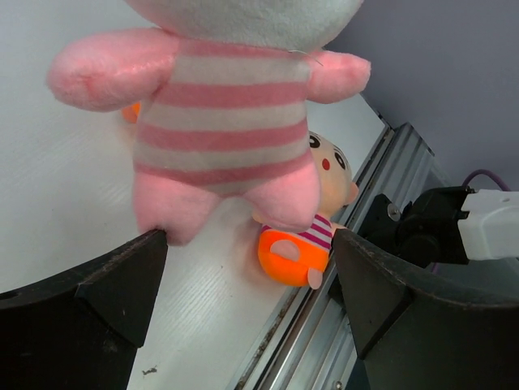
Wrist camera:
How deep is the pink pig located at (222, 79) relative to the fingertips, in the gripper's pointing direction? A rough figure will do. 1 in
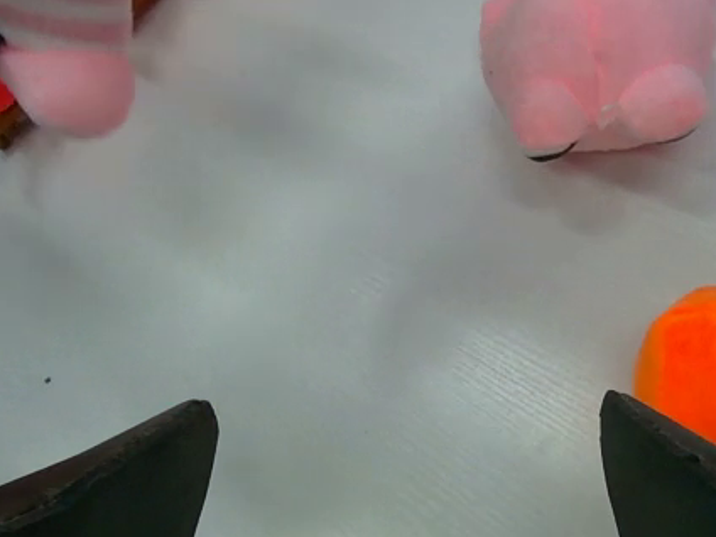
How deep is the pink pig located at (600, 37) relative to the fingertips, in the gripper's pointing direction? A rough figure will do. 8 in
